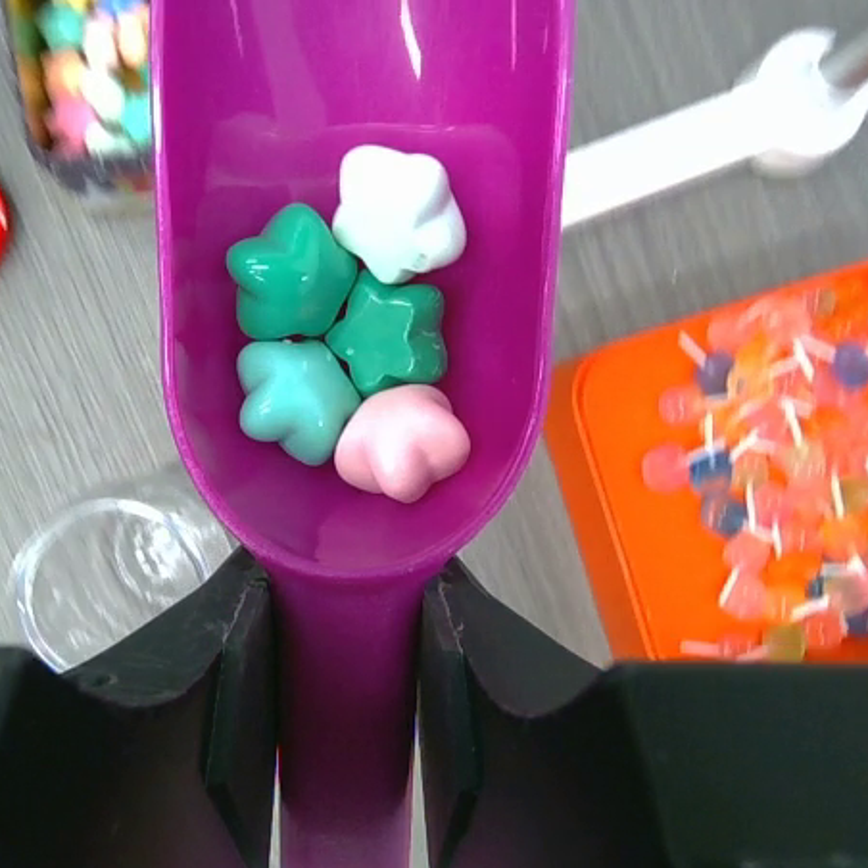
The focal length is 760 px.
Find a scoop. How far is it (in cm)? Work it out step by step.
Position in the image: (271, 87)
Edge pixels: (185, 460), (527, 460)
Size in the image = 527 - 185 = 342 px
Physical size ≈ 5.1 cm
Depth = focal length · physical size / size in the image = 760 · 5.1 / 342 = 11.3 cm
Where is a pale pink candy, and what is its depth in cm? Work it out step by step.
Position in the image: (404, 442)
Edge pixels: (347, 481), (450, 407)
Size in the image = √((450 - 347)² + (481 - 407)²) = 127 px
Physical size ≈ 2.1 cm
Depth = focal length · physical size / size in the image = 760 · 2.1 / 127 = 12.6 cm
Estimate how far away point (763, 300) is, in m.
0.336
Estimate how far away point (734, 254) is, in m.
0.383
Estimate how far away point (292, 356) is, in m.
0.128
